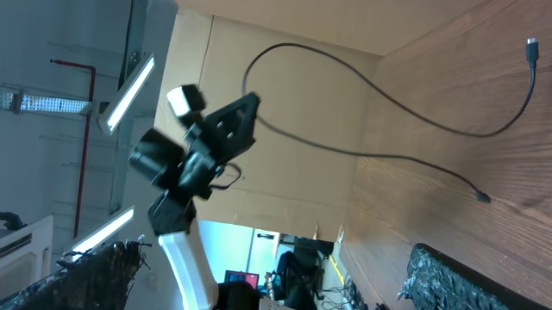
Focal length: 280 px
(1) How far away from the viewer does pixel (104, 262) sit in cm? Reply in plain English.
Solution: Pixel (104, 262) sits about 7.7 centimeters away.
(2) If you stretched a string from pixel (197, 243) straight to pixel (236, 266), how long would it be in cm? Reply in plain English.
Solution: Best guess: 322.4 centimeters.
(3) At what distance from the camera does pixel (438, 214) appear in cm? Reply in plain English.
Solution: Roughly 57.3 centimeters from the viewpoint.
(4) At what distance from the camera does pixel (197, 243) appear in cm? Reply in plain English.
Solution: 48.6 centimeters.
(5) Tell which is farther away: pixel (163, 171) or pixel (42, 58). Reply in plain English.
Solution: Pixel (42, 58), it's more distant.
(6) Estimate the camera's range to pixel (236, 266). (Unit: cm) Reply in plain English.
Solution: About 344.4 centimeters from the camera.
